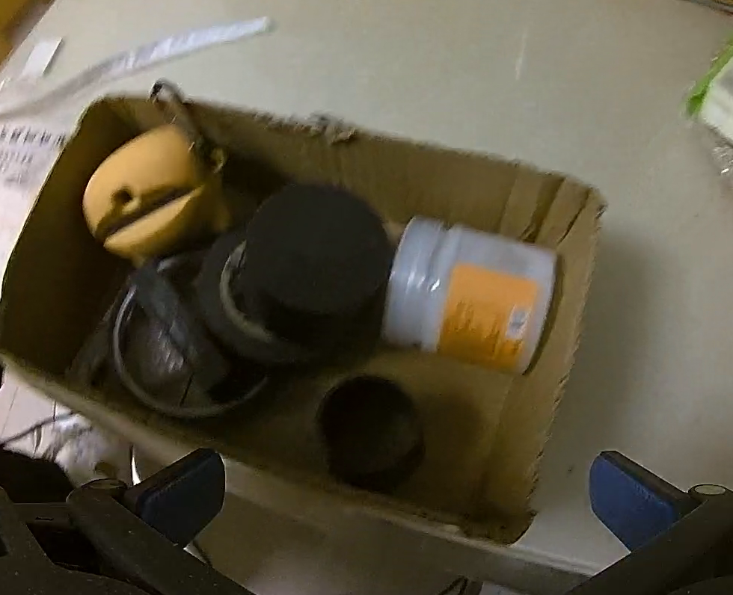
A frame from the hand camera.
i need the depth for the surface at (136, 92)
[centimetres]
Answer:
I'd estimate 33.2 centimetres.
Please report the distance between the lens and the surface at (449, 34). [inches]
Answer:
12.9 inches or so.
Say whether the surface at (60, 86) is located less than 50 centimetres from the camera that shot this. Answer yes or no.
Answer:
yes
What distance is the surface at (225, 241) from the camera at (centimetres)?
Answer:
It's about 24.6 centimetres away.
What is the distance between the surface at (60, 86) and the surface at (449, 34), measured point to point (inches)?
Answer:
Best guess: 10.9 inches.
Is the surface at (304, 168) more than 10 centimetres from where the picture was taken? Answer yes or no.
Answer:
yes
